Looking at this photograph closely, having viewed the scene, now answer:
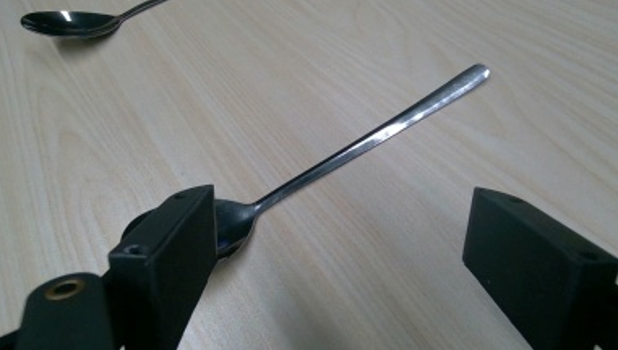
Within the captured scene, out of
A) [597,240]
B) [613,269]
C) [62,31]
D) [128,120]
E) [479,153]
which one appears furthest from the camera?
[62,31]

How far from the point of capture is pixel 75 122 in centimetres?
19.1

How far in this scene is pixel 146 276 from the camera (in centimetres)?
6.2

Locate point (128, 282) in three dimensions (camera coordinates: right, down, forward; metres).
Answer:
(-0.033, 0.020, 0.063)

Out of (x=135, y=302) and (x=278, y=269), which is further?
(x=278, y=269)

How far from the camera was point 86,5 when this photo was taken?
0.801ft

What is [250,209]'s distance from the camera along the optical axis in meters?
0.154

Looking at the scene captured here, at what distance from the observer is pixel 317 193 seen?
0.156 m

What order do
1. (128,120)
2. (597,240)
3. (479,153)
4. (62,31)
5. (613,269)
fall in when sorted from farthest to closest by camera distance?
1. (62,31)
2. (128,120)
3. (479,153)
4. (597,240)
5. (613,269)

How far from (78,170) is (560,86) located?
9.51 inches

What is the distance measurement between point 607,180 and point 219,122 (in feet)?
0.578

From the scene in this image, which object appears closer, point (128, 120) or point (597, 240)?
point (597, 240)

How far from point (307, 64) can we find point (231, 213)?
0.096 meters

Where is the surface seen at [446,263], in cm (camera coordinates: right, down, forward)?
(5.3, 3.4, 13.6)

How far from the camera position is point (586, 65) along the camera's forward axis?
17.8 cm

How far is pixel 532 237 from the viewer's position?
0.074m

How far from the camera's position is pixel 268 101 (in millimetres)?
185

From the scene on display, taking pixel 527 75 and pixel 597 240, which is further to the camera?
pixel 527 75

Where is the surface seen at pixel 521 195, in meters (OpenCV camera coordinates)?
(0.089, 0.008, 0.147)

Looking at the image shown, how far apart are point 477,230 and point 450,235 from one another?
0.165ft

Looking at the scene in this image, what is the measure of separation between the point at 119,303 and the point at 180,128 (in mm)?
131

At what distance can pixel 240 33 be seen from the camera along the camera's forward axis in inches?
8.44

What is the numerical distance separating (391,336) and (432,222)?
0.048 metres
